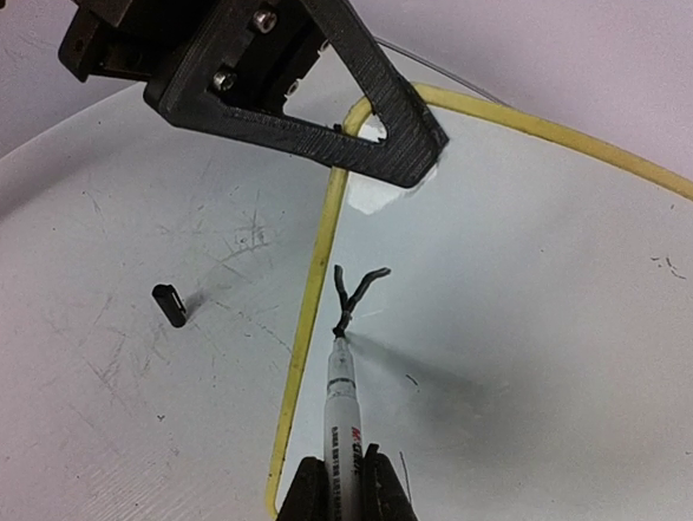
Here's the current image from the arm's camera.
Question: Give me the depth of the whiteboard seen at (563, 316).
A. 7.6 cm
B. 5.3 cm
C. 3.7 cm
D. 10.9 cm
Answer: D

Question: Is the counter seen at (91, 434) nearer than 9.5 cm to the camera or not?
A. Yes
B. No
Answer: B

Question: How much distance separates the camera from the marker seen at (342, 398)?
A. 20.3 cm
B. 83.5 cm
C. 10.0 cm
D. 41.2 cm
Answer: C

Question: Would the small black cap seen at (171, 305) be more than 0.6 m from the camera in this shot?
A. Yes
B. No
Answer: B

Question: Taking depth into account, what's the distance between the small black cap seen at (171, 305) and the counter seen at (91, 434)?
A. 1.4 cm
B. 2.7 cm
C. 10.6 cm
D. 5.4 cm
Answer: C

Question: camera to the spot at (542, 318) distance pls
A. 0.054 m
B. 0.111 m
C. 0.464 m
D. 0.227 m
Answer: B

